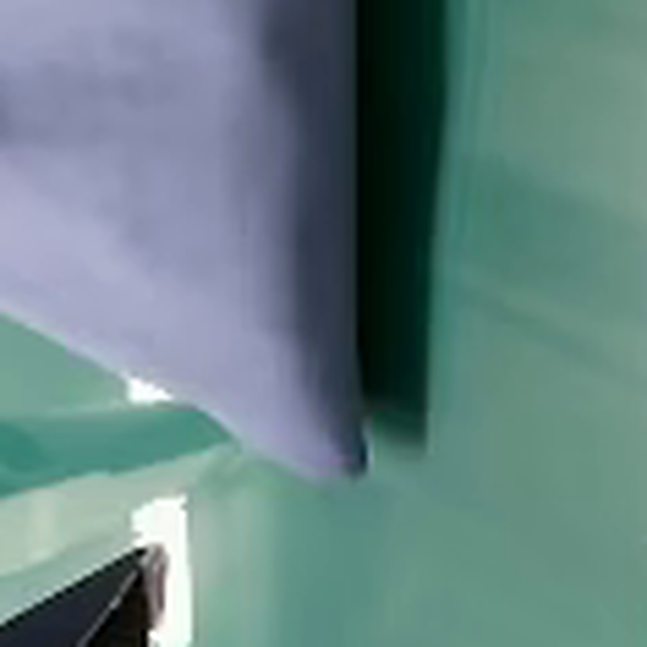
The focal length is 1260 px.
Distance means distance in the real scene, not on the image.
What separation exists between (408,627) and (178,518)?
0.082 meters

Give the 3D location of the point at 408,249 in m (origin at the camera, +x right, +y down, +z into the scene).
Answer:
(0.018, -0.015, 0.263)

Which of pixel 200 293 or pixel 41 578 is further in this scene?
pixel 41 578

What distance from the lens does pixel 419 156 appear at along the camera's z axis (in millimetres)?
253

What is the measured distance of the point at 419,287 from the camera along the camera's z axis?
265 millimetres

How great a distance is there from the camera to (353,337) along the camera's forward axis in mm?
260

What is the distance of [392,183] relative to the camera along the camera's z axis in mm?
260

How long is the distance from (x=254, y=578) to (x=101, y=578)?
19.2 cm

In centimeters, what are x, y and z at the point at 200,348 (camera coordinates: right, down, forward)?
(-2.6, 0.5, 26.6)

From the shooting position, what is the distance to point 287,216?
0.787ft

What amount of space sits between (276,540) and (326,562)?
17 millimetres

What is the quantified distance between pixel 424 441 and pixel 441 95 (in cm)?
7.8

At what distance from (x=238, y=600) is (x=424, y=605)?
0.070 m

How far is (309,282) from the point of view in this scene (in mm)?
246

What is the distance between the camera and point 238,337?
10.11 inches

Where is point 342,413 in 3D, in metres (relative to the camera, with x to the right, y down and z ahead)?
(0.004, 0.019, 0.262)

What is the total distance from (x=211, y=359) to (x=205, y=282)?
0.018m

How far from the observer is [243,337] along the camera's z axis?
0.840ft

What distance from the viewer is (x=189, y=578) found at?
0.359 m

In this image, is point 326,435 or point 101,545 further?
point 101,545
